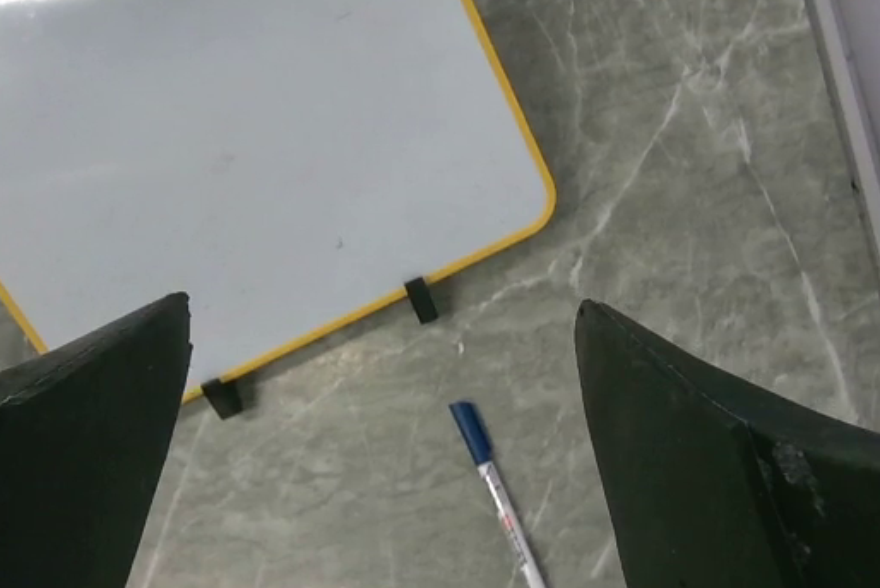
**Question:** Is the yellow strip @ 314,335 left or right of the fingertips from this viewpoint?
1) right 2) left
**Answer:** 2)

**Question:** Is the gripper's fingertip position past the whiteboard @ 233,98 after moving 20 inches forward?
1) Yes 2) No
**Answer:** 1)

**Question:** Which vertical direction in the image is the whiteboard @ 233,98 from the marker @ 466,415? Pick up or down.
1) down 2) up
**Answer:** 2)

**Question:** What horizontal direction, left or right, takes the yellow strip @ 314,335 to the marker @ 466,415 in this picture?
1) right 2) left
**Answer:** 1)

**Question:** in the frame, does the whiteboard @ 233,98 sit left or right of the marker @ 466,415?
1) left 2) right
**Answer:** 1)

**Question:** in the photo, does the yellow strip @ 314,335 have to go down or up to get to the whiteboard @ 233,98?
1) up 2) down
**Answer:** 1)

